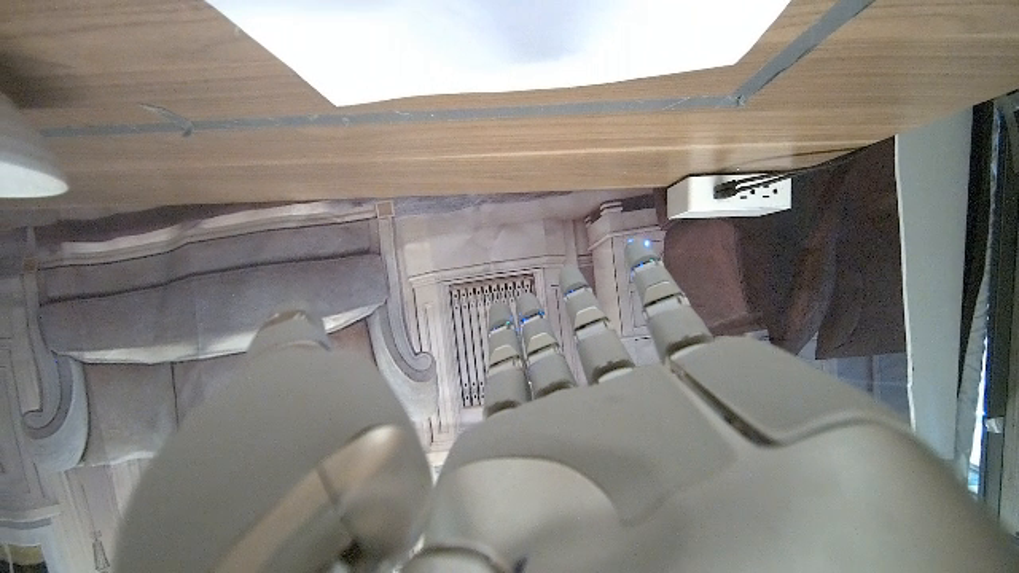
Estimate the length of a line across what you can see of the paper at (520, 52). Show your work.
Real size: about 28.5 cm
Endpoints: (271, 52), (745, 52)
Size in the image = 745 - 271 = 474 px
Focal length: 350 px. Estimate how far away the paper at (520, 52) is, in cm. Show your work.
Depth = focal length * real size / size in the image = 350 * 28.5 / 474 = 21.0 cm
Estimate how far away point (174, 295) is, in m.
0.58
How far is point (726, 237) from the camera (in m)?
0.57
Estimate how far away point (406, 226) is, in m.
0.58
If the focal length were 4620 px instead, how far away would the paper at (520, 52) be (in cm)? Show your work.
Depth = focal length * real size / size in the image = 4620 * 28.5 / 474 = 277.8 cm
